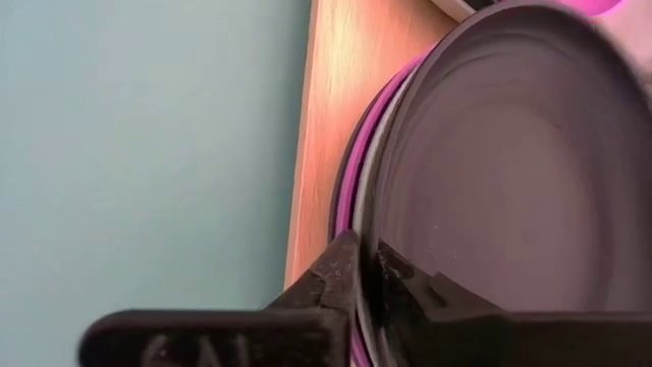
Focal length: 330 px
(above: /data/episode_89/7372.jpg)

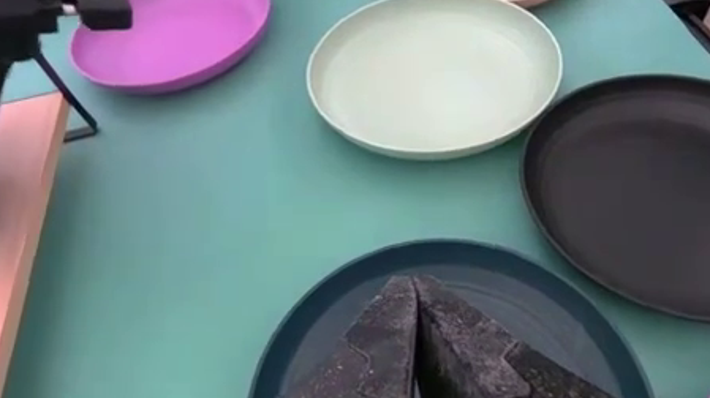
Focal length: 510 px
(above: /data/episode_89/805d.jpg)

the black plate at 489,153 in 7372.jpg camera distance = 143 mm
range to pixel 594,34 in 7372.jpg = 147 mm
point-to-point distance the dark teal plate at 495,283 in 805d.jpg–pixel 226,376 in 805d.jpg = 165 mm
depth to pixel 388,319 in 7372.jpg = 85 mm
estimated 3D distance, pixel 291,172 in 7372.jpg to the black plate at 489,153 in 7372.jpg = 104 mm
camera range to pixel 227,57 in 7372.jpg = 183 mm
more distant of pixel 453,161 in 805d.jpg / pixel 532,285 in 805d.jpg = pixel 453,161 in 805d.jpg
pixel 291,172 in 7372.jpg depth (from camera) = 194 mm
